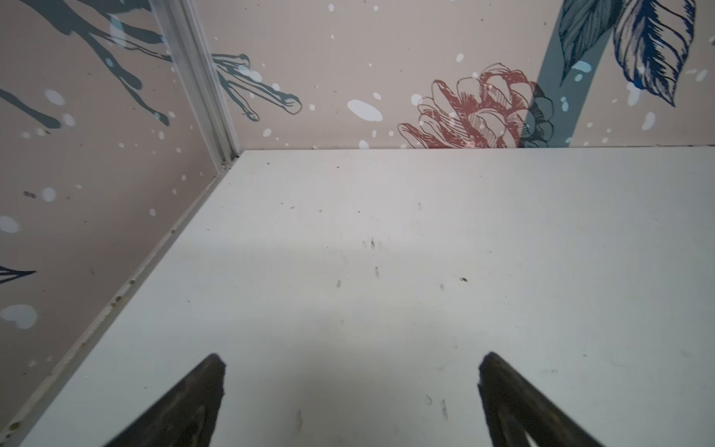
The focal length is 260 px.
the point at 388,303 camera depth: 24 centimeters.
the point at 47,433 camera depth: 18 centimeters.
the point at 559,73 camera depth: 42 centimeters.
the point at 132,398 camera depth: 19 centimeters.
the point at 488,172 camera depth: 39 centimeters.
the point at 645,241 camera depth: 29 centimeters.
